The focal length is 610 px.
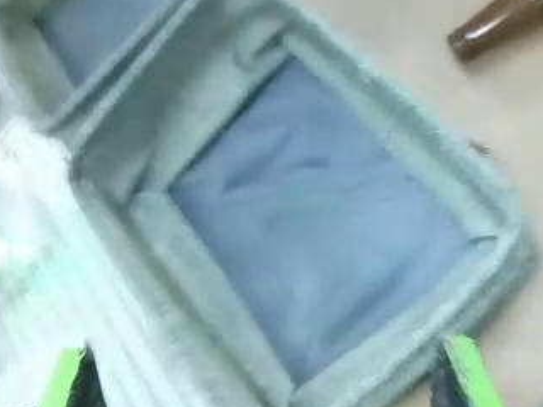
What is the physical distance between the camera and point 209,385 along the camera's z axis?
383mm

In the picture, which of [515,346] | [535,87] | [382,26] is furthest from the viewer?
[382,26]

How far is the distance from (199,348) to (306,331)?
79mm

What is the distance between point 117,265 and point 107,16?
0.336 metres

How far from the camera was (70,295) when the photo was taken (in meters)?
0.738

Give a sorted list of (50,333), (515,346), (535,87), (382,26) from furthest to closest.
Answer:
1. (50,333)
2. (382,26)
3. (535,87)
4. (515,346)

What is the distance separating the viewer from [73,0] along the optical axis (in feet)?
2.238

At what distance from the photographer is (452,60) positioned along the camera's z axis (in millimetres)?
456

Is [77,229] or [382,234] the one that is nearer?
[382,234]

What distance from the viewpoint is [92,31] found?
0.647 metres

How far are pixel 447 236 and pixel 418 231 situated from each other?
21 millimetres

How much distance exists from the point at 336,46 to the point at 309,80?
12.0 cm

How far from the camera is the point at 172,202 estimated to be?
51.8 cm

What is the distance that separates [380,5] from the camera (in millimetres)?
499

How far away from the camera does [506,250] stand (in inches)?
12.05

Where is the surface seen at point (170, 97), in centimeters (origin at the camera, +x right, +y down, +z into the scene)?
(-8.4, -8.8, 50.3)

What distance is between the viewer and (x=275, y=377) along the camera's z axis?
42.7 cm

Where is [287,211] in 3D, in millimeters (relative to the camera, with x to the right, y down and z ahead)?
(12, 6, 470)

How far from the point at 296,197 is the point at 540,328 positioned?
0.670 ft

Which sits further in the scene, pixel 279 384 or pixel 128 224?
pixel 128 224

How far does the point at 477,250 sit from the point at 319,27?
0.576ft

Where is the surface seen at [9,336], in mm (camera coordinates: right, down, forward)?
(-347, 178, 757)

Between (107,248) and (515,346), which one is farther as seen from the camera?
(107,248)
